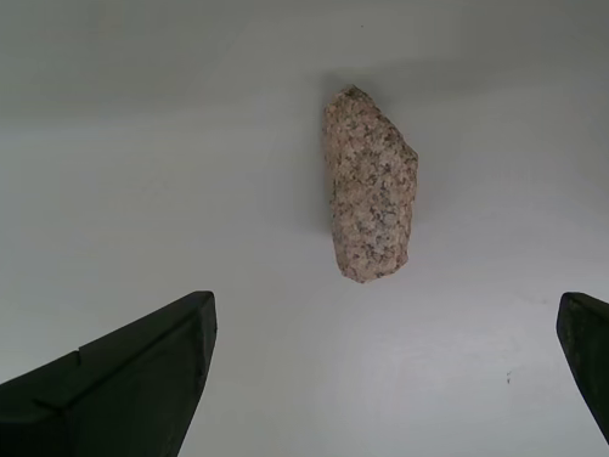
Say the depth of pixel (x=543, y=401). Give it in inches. I'd say 8.2 inches.
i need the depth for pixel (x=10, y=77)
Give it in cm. The depth is 19.4 centimeters.
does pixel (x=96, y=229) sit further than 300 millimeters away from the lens No.
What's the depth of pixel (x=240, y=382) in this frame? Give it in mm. It's roughly 216 millimeters from the lens.
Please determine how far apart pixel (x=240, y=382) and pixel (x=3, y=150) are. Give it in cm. Roughly 13.7 centimeters.
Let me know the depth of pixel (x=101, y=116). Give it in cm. Somewhere near 19.5 centimeters.
